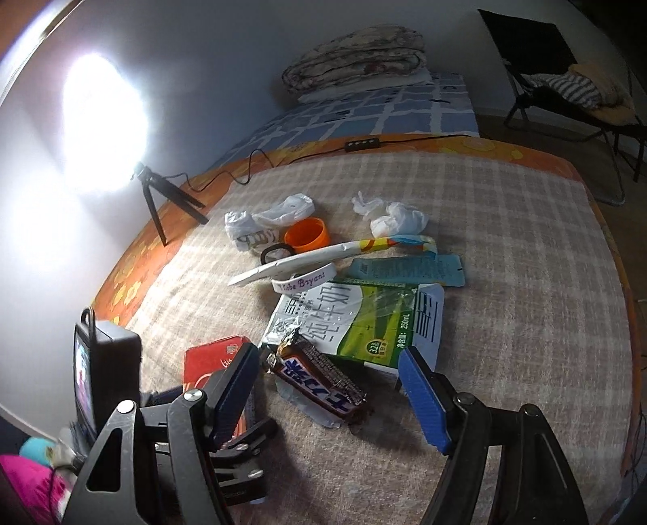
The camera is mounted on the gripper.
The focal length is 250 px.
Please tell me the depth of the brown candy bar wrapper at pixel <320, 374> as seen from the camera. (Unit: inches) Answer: Roughly 5.6 in
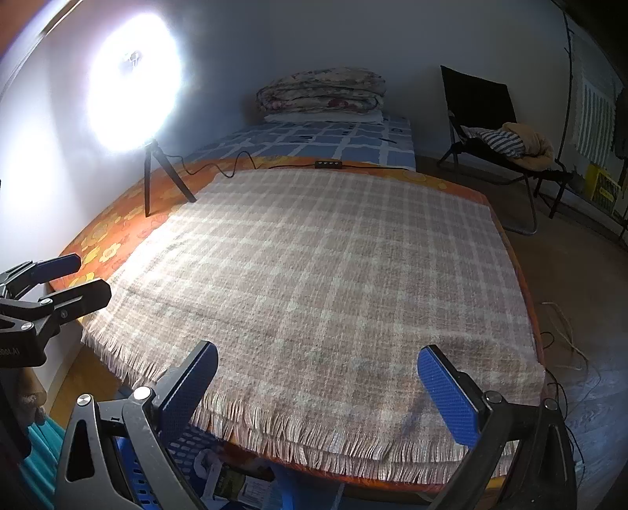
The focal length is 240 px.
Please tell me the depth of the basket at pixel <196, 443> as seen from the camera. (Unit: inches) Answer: Roughly 12.6 in
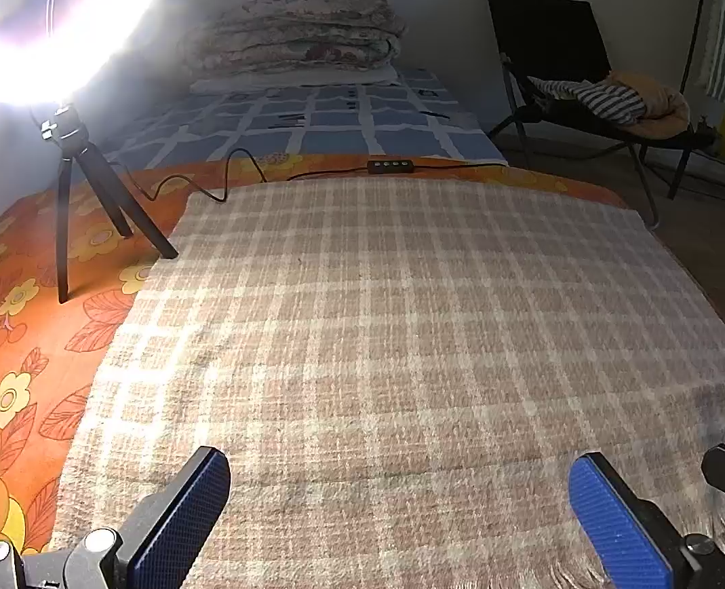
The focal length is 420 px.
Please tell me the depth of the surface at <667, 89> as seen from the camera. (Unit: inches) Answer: Roughly 31.6 in
